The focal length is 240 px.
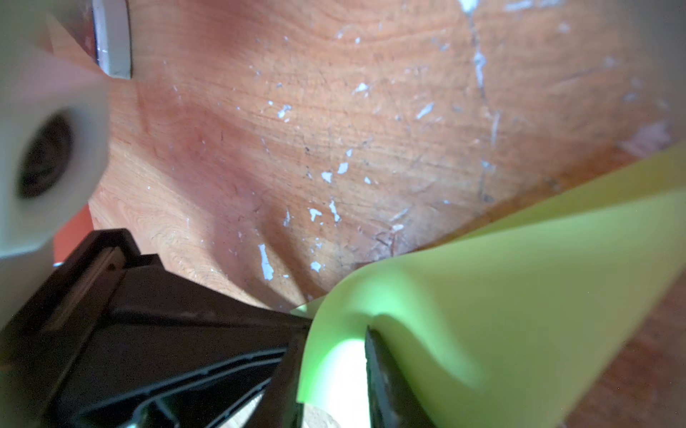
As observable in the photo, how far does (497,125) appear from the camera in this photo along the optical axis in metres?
0.06

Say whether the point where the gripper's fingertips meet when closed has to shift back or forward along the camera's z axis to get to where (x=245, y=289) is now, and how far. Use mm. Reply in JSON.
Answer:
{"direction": "forward", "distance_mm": 58}

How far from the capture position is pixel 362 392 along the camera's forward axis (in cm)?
8.8

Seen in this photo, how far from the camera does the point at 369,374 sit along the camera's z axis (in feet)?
0.26

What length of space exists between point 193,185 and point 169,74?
0.07 metres

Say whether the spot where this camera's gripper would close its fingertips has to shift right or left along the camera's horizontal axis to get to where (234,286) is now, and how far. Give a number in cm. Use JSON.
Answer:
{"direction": "left", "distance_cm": 6.9}

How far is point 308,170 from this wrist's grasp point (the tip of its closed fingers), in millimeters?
67

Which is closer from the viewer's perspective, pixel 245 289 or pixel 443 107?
pixel 443 107

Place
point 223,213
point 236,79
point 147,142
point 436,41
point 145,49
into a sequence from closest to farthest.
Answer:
1. point 436,41
2. point 236,79
3. point 223,213
4. point 145,49
5. point 147,142

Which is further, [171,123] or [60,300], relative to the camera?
[171,123]

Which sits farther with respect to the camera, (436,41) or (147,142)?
(147,142)

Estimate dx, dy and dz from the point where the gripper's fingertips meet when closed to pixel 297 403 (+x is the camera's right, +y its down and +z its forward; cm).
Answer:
(-1.4, 1.2, -1.3)

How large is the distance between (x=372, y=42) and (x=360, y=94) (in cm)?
1.4

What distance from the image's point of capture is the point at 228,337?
8.8 cm

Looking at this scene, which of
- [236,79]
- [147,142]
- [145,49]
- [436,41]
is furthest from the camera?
[147,142]

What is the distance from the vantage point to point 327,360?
9.0 cm

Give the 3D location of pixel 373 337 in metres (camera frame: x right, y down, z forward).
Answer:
(0.013, 0.042, 0.085)

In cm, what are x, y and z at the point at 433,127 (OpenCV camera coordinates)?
(2.8, -2.2, 6.9)

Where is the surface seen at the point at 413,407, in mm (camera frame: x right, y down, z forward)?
(20, 47, 60)

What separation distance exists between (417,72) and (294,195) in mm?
65

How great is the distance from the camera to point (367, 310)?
8.3cm

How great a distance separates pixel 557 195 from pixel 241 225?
0.14 metres

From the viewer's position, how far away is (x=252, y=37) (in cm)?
10.5

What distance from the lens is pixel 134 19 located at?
17.2cm

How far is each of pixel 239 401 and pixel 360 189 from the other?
0.317 feet

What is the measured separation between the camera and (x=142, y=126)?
204mm

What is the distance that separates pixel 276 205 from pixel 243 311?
4.6 cm
